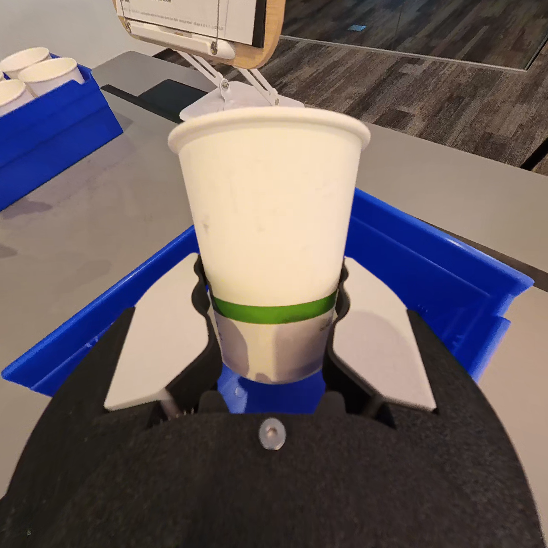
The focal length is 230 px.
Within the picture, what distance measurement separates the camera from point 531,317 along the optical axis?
0.228 meters

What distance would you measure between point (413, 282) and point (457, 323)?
4.7cm

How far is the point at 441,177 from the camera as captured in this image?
1.071 ft

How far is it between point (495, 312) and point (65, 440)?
0.695 ft

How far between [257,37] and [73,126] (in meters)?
0.371

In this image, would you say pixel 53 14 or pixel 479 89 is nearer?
pixel 479 89

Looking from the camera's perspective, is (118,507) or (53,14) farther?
(53,14)

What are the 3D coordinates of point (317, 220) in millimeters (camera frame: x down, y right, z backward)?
(-20, 17, -87)

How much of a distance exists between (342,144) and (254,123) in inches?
1.24

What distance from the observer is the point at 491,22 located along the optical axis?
209.0 cm

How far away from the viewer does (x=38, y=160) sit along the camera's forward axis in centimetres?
39.6

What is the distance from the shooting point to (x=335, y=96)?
1.784 m

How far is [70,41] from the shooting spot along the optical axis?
78.47 inches

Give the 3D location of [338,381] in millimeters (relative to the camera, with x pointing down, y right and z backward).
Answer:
(33, 20, -71)

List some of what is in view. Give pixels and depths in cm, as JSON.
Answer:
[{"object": "white paper cup", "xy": [267, 213], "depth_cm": 8.2}, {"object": "bin wall", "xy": [430, 252], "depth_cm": 17.9}]

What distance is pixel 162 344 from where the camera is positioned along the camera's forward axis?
2.84 inches

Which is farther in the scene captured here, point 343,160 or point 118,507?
point 343,160

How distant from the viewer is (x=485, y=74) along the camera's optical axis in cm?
170.2
